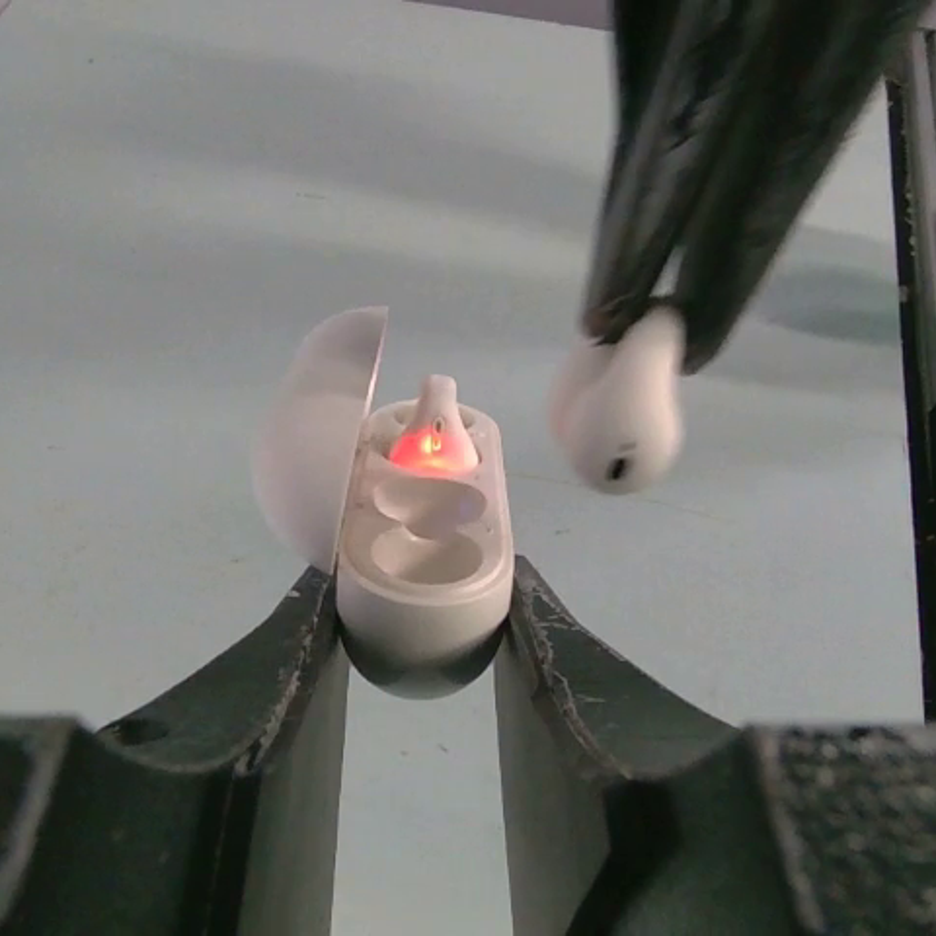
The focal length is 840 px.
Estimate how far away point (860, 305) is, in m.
0.530
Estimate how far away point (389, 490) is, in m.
0.121
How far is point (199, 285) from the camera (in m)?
0.529
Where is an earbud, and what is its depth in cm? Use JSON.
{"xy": [613, 408], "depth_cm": 9.3}
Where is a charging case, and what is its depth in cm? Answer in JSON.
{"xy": [394, 525], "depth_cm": 11.7}
